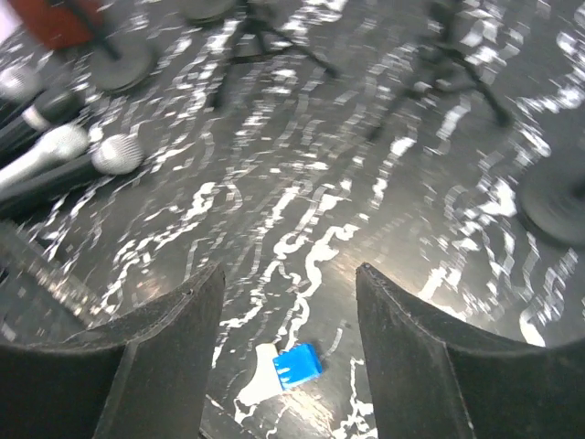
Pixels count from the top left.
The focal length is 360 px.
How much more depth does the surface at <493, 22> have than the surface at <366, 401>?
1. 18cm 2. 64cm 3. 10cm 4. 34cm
3
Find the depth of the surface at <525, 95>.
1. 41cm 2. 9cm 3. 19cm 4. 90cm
1
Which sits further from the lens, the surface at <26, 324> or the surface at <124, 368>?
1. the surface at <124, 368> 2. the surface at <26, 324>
2
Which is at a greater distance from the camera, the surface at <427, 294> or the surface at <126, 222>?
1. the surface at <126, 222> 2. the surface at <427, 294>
1
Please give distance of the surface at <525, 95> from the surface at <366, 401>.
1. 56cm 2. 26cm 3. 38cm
3
